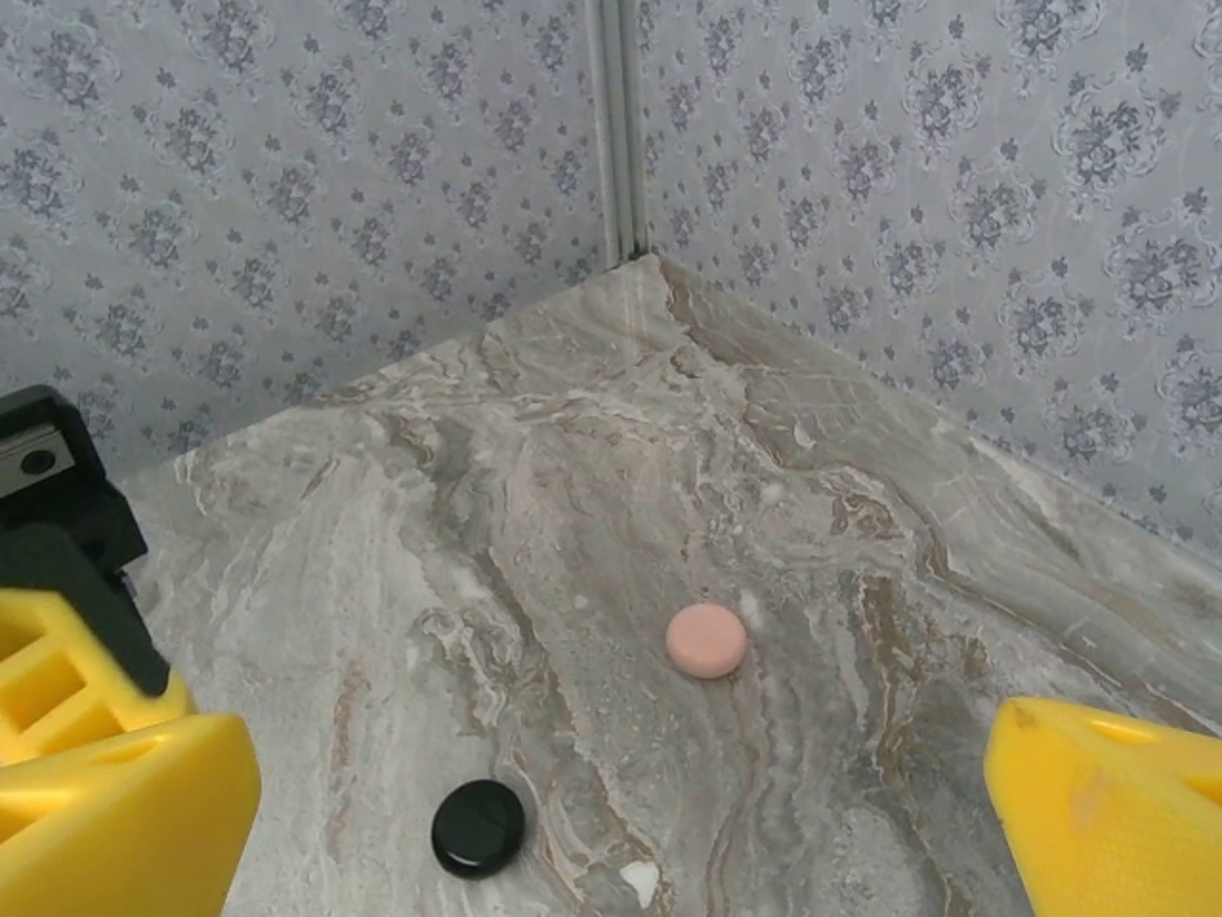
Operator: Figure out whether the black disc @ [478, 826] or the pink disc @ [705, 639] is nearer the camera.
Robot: the black disc
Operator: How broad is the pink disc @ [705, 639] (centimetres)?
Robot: roughly 5.0 centimeters
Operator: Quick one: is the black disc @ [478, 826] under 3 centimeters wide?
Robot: no
